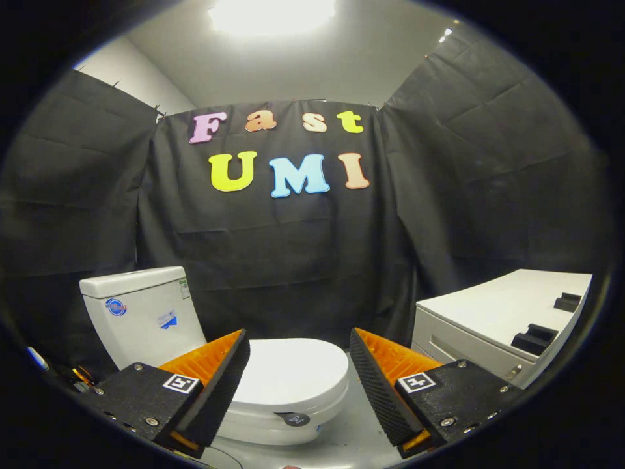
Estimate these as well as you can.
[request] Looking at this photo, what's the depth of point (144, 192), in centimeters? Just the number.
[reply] 108.4
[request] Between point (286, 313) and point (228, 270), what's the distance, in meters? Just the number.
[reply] 0.456
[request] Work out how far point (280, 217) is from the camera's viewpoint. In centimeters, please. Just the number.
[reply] 128.8
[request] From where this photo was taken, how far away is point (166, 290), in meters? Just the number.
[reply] 0.475
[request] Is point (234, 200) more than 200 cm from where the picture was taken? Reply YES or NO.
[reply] NO
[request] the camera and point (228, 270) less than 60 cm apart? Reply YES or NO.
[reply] NO
